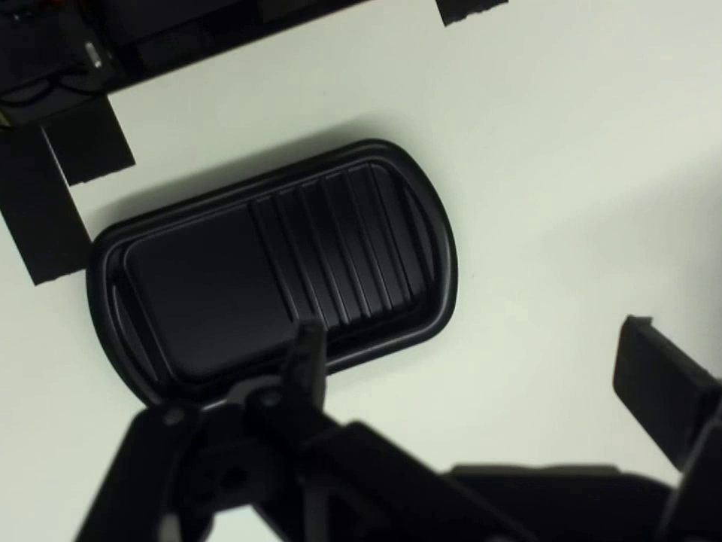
What is the Euclidean distance between the spot at pixel column 542, row 94 and the spot at pixel column 43, row 497? (Unit: mm)
490
Please report the distance between the lens and the spot at pixel column 72, row 147. (Unit: mm)
388
The spot at pixel column 144, row 312 nearer to the lens than the spot at pixel column 201, row 497? (yes/no)
no
what is distance of the spot at pixel column 43, row 497 to the camera
(Unit: mm)
429
At what distance from the camera does the spot at pixel column 412, row 116 appear? (Unit: mm)
405
From the spot at pixel column 558, row 289, how far is the spot at pixel column 72, row 147? (Unit: mm)
375
Roughly how far is the spot at pixel column 144, row 312 from the spot at pixel column 201, row 497 in the actual scene? (Unit: mm)
322
